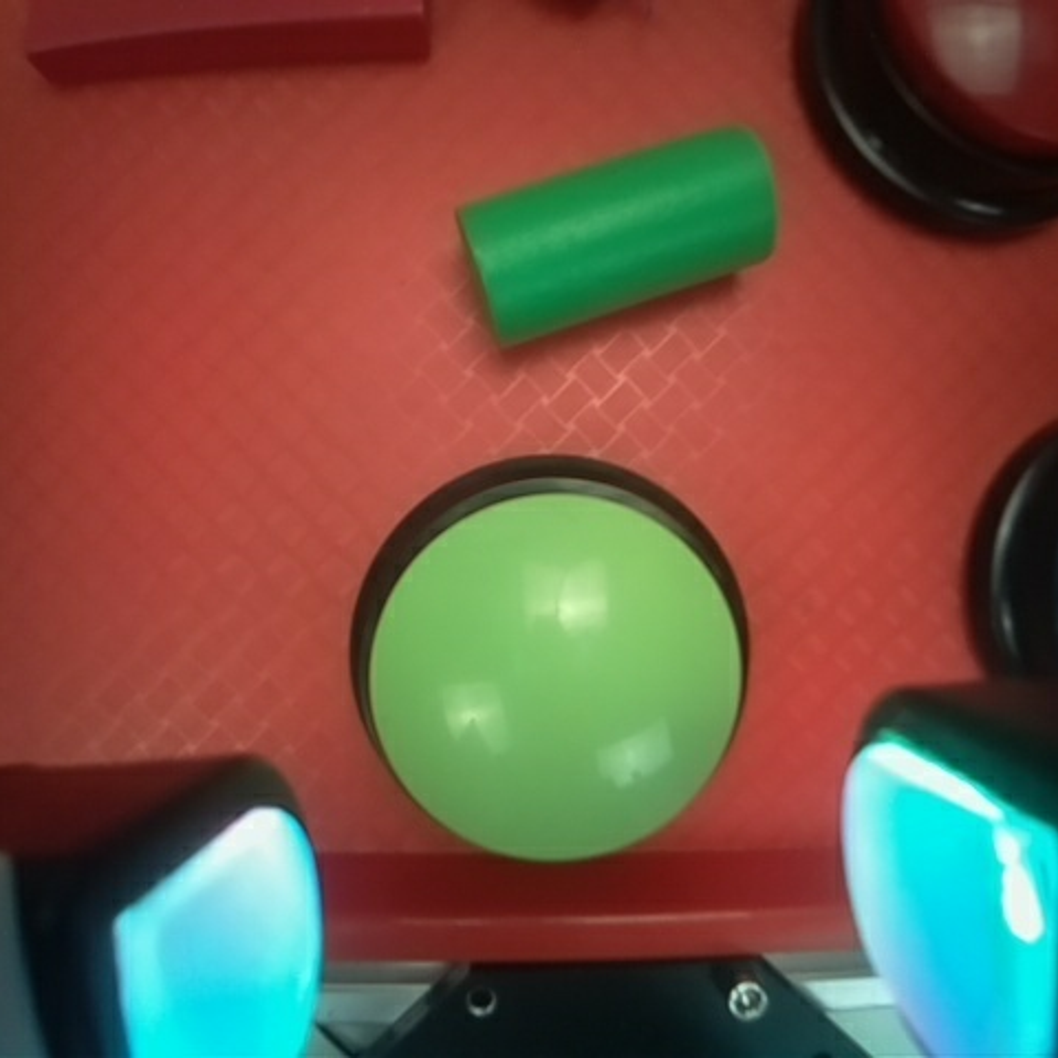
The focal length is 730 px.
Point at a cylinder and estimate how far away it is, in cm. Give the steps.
Position in the image: (596, 241)
Opposite edges: (479, 278), (773, 183)
Size in the image = sqrt((773 - 479)^2 + (278 - 183)^2) = 309 px
Physical size: about 6.2 cm
Depth = focal length * physical size / size in the image = 730 * 6.2 / 309 = 14.6 cm
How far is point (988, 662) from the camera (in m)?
0.17
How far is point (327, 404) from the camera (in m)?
0.16
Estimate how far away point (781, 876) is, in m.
0.17
